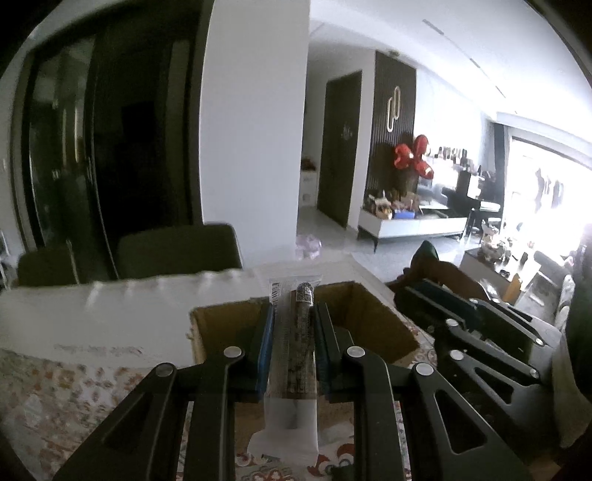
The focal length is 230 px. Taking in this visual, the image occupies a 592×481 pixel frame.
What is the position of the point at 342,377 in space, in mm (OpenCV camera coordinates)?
(17, 45, 71)

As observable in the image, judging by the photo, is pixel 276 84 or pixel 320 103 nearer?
pixel 276 84

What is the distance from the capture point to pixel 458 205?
9.467 ft

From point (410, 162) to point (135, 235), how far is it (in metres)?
2.69

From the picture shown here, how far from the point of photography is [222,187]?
1219mm

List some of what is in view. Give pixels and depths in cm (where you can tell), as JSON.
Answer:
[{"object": "patterned cloth", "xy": [44, 399]}, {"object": "open cardboard box", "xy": [384, 325], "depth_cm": 27.1}, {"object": "clear-wrapped brown snack stick", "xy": [298, 355]}]

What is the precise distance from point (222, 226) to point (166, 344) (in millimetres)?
367

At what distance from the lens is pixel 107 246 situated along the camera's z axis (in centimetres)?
117.9

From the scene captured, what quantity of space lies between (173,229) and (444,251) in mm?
3000

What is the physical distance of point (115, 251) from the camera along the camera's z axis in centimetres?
124.2

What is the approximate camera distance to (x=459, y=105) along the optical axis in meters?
2.24

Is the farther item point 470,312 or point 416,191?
point 416,191

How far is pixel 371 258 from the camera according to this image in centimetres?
227.2

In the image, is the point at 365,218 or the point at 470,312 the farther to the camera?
the point at 365,218

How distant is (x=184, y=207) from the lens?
4.322 feet

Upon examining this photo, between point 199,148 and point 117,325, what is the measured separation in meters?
1.01

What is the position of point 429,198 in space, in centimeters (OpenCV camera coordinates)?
(191.0, -74.2, 272.3)

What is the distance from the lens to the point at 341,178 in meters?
2.91
